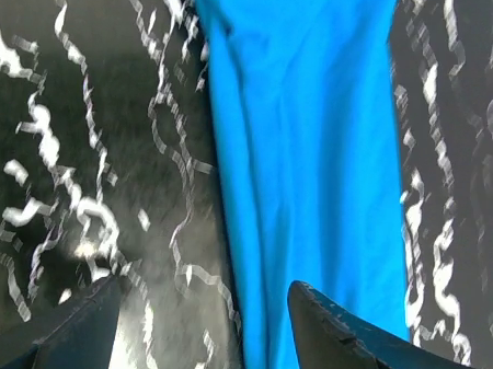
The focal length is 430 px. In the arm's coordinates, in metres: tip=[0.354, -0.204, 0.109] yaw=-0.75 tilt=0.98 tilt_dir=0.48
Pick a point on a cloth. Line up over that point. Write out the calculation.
Cloth: at (299, 65)
Where the gripper would land: (126, 278)
Error right in the image ≈ 0.099 m
Error up in the image ≈ 0.132 m
Image right, in the arm's axes = (cos(yaw), sin(yaw)) = (cos(-0.75), sin(-0.75)) = (0.732, -0.682)
Image up, in the arm's axes = (-sin(yaw), cos(yaw)) = (0.682, 0.732)
Move = error right × image right + error up × image up = 0.099 × (0.732, -0.682) + 0.132 × (0.682, 0.732) = (0.162, 0.029) m
New position = tip + move = (0.354, -0.204) + (0.162, 0.029) = (0.516, -0.175) m
Length of the move = √(0.162² + 0.029²) = 0.165 m
Lined up before moving (within 0.02 m)? 0.165 ≥ 0.02, so no
